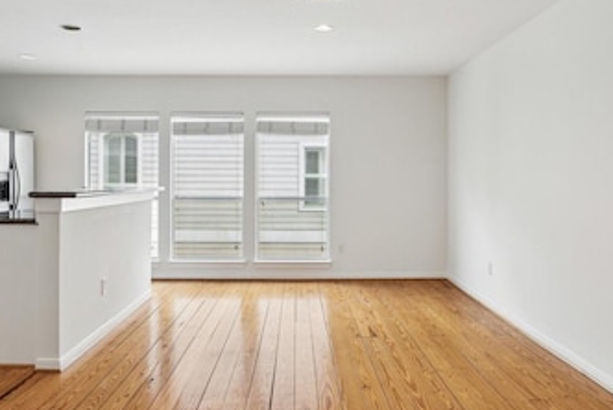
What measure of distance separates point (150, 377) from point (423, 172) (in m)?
4.27

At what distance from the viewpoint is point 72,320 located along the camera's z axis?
12.4ft

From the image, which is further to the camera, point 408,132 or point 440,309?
point 408,132

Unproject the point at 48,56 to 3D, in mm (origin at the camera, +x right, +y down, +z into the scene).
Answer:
(-2506, -1452, 5573)

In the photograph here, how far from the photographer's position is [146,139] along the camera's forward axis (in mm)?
6772

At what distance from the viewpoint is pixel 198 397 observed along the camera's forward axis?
3.15 metres

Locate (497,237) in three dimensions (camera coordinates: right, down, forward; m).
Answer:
(1.70, 0.28, 5.19)

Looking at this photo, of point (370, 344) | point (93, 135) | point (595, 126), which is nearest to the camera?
point (595, 126)

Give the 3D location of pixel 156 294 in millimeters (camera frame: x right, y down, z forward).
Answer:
(-1536, 904, 5947)

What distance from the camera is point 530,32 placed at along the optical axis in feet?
14.4

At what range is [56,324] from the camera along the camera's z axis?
3.61m

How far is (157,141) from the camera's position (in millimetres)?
6746

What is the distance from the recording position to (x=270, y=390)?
10.7ft

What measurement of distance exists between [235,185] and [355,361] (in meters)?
3.49

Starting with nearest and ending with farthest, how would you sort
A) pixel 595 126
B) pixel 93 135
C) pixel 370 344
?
pixel 595 126 → pixel 370 344 → pixel 93 135

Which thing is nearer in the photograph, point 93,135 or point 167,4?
point 167,4

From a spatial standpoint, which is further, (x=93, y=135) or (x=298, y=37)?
(x=93, y=135)

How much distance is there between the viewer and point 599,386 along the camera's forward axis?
11.0 ft

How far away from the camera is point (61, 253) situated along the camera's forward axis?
11.8ft

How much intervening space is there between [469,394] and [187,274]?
423cm

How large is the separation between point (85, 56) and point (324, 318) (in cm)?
339

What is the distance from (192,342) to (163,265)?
2.75 metres

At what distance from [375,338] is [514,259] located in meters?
1.40
